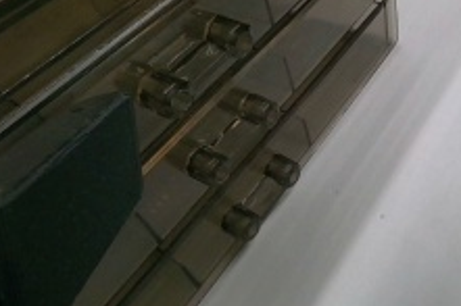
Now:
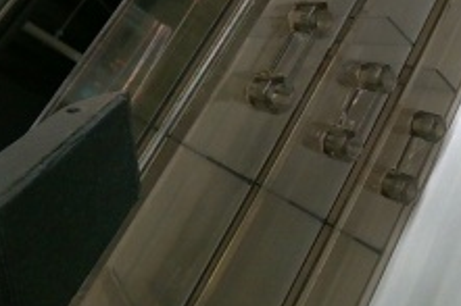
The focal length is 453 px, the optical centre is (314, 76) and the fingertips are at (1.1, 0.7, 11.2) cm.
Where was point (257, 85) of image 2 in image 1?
[158, 83]
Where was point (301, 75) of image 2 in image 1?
[201, 87]
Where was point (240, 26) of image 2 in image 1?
[165, 18]
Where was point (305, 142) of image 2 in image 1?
[171, 156]
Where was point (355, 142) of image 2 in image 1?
[224, 167]
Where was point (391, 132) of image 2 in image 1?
[249, 168]
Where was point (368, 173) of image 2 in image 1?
[215, 204]
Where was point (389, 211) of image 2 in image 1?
[221, 245]
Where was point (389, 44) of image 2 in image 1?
[276, 83]
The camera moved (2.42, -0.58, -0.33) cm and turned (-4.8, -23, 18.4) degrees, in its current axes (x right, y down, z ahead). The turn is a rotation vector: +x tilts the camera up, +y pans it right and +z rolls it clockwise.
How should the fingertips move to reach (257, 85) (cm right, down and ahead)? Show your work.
In image 1: (158, 83)
Lens distortion: small
Corrected for the turn = (158, 83) rotated by (4.8, 23, -18.4) degrees = (346, 64)
Parallax in x = 346 - 257 = 89 px
Pixels from centre = 346 - 314 = 32 px
Depth = (focal length * move right - pixels from centre * move ahead) / parallax = (453 * 2.42 - 32 * (-0.33)) / 89 = (1096.26 - (-10.56)) / 89 = 1106.82 / 89 = 12.4 cm
Right of the camera = (x - centre x) * depth / focal length = (257 - 314) * 12.4 / 453 = -1.6 cm
Down from the camera = (y - centre y) * depth / focal length = (85 - 76) * 12.4 / 453 = 0.2 cm
From the fingertips = (right, down, depth) - fingertips = (-1.6, 0.2, 12.4) - (1.1, 0.7, 11.2) = (-2.7, -0.5, 1.2) cm
Would closing now pinch that exact spot? maybe
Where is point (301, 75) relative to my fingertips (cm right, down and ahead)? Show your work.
In image 1: (201, 87)
Lens distortion: small
Corrected for the turn = (201, 87) rotated by (4.8, 23, -18.4) degrees = (386, 55)
Parallax in x = 386 - 301 = 85 px
Pixels from centre = 386 - 314 = 72 px
Depth = (focal length * move right - pixels from centre * move ahead) / parallax = (453 * 2.42 - 72 * (-0.33)) / 85 = (1096.26 - (-23.76)) / 85 = 1120.02 / 85 = 13.2 cm
Right of the camera = (x - centre x) * depth / focal length = (301 - 314) * 13.2 / 453 = -0.4 cm
Down from the camera = (y - centre y) * depth / focal length = (75 - 76) * 13.2 / 453 = 0.0 cm
From the fingertips = (right, down, depth) - fingertips = (-0.4, 0.0, 13.2) - (1.1, 0.7, 11.2) = (-1.5, -0.7, 2.0) cm
Would closing now pinch that exact spot? no
